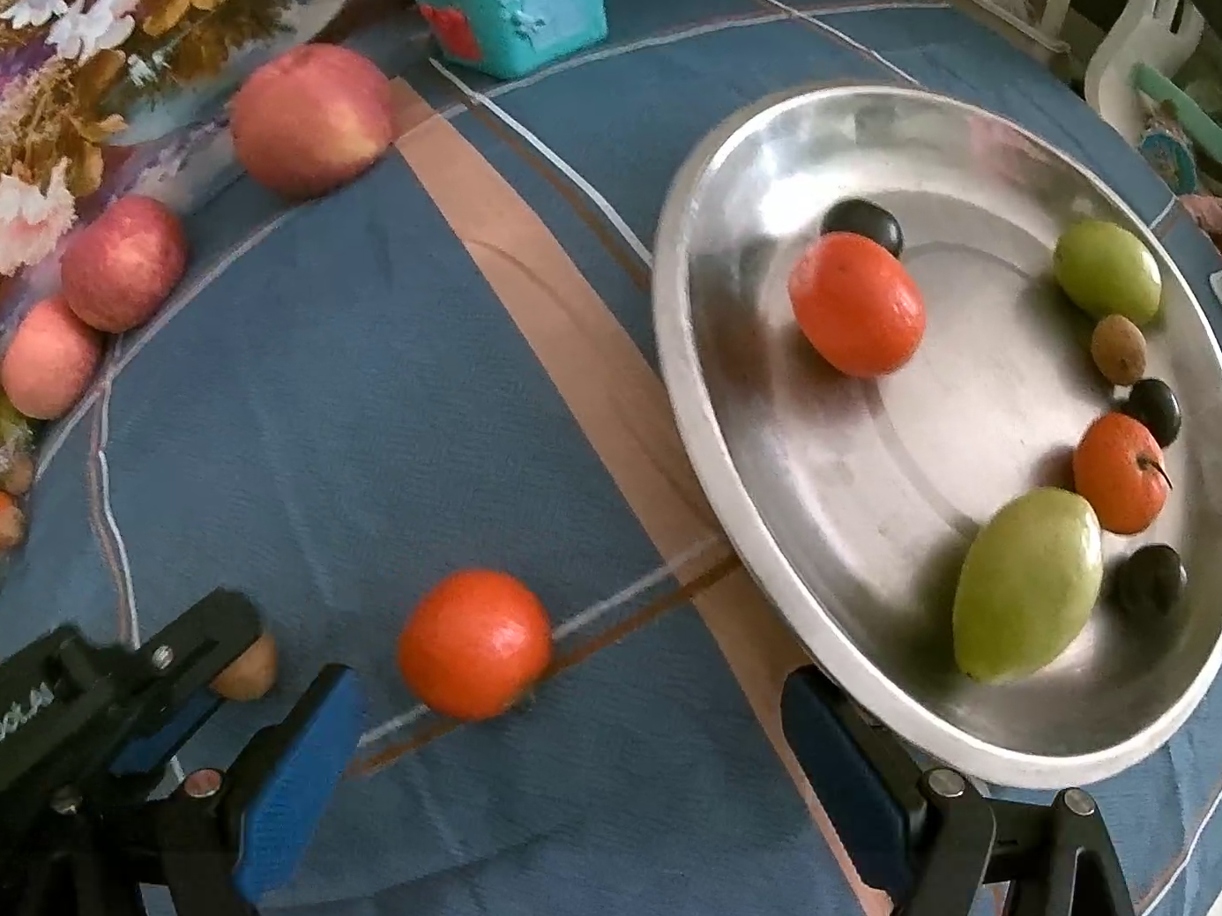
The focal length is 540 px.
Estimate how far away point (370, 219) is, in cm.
18.3
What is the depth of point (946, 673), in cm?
11.0
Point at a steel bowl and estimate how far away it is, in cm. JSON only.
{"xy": [853, 493], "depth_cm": 13.2}
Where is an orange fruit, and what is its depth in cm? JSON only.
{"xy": [476, 640], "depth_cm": 11.3}
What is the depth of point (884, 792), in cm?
6.6
